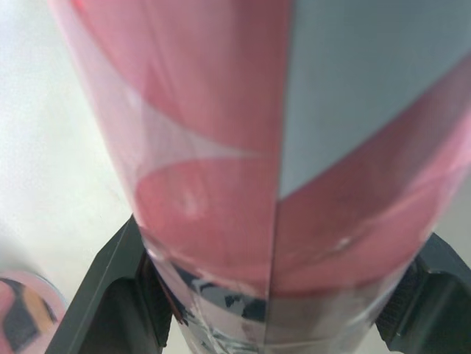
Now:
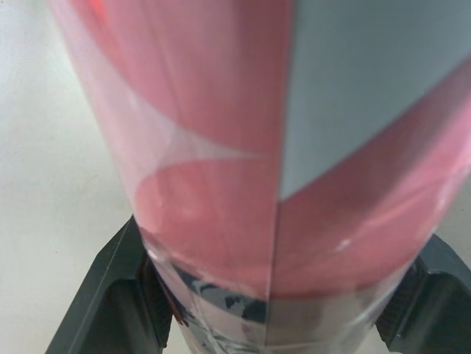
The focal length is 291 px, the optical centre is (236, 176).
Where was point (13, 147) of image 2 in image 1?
[54, 73]
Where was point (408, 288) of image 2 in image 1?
on the gripper
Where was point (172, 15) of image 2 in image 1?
out of view
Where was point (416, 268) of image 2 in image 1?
on the gripper
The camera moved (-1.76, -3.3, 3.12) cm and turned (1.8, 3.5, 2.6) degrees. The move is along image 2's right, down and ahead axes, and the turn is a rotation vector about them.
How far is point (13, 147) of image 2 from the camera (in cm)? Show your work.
Match in image 1: (54, 73)
Lens distortion: small
With the camera's turn undone = (54, 73) rotated by (-1.8, -3.5, -2.6) degrees = (26, 88)
Parallax in y = 88 - 147 = -59 px
Pixels from centre = 88 - 176 = -88 px
Depth = (focal length · move down - pixels from centre · move ahead) / parallax = (291 · (-3.3) - (-88) · 3.12) / (-59) = (-960.3 - (-274.56)) / (-59) = -685.74 / (-59) = 11.6 cm
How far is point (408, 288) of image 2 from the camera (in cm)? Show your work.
Match in image 1: it moves with the camera, so can't triangulate
Depth ≈ 6.4 cm
